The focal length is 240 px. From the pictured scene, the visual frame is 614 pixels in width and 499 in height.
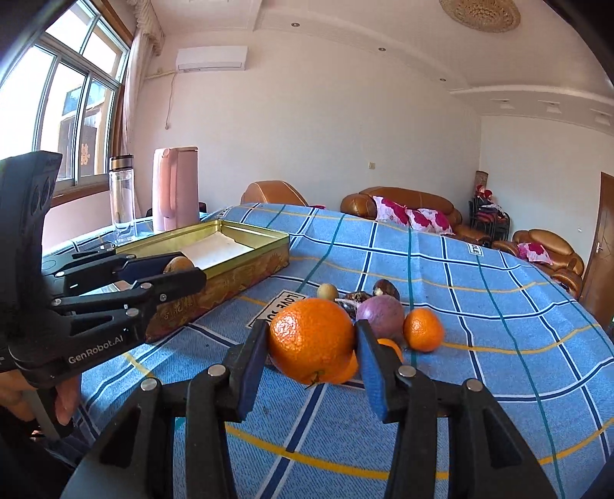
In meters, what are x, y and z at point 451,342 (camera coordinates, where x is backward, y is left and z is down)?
(-0.224, -0.162, 0.090)

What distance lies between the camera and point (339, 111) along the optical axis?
2.426 meters

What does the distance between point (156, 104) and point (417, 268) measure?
9.611ft

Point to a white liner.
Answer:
[213, 249]

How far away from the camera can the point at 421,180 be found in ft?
10.189

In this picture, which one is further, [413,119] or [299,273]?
[413,119]

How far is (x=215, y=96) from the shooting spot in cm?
194.5

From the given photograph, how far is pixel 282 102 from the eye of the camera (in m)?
2.207

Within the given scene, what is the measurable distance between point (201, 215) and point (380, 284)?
630mm

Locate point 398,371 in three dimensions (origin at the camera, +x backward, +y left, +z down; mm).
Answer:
(-71, -30, 37)

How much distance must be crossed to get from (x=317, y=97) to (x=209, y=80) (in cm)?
128.2

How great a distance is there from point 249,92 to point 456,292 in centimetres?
275.5

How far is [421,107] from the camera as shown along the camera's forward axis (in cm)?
266.9

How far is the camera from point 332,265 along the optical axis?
0.407 meters

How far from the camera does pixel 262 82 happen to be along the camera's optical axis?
6.675 ft

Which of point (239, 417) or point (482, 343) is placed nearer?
point (239, 417)

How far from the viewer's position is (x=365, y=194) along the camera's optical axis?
8.919 feet

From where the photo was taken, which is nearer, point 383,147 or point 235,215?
point 235,215
